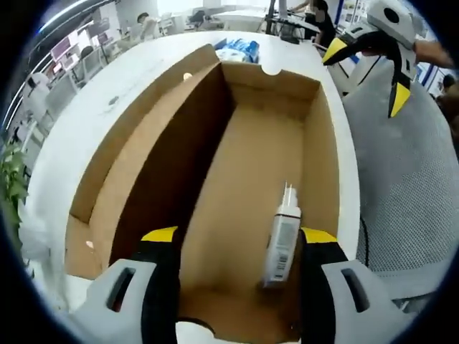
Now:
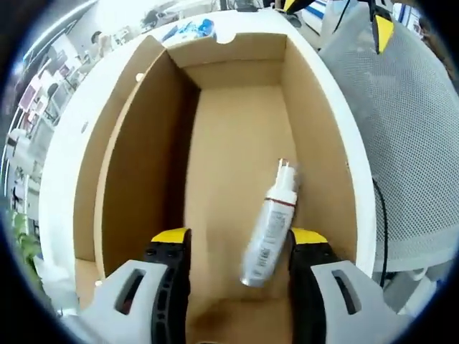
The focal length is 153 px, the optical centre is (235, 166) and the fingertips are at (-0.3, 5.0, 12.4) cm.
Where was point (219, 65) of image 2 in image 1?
[257, 89]
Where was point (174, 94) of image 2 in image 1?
[215, 103]
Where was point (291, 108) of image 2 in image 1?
[307, 143]
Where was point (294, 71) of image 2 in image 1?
[318, 115]
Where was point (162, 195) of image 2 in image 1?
[182, 188]
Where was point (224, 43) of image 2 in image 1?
[269, 74]
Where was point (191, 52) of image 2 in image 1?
[240, 72]
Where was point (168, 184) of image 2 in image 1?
[189, 180]
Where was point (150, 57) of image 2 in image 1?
[203, 64]
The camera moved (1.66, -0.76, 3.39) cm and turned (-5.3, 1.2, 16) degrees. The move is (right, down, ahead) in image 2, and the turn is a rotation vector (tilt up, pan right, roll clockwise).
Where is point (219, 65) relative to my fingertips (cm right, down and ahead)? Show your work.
Match in image 1: (257, 89)
Lens distortion: too large to triangulate
Depth by eye ~ 17.1 cm
Right of the camera ~ -2.2 cm
Down from the camera ~ -13.5 cm
From the fingertips = (right, down, depth) - fingertips = (-2.2, -13.5, 17.1) - (-0.3, 5.0, 12.4) = (-1.9, -18.5, 4.7) cm
Is that point where the fingertips would close? no
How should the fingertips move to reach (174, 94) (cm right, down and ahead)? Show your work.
Match in image 1: (215, 103)
Lens distortion: too large to triangulate
Depth by eye ~ 16.6 cm
Right of the camera ~ -7.7 cm
Down from the camera ~ -9.1 cm
From the fingertips = (right, down, depth) - fingertips = (-7.7, -9.1, 16.6) - (-0.3, 5.0, 12.4) = (-7.4, -14.1, 4.2) cm
Is that point where the fingertips would close? no
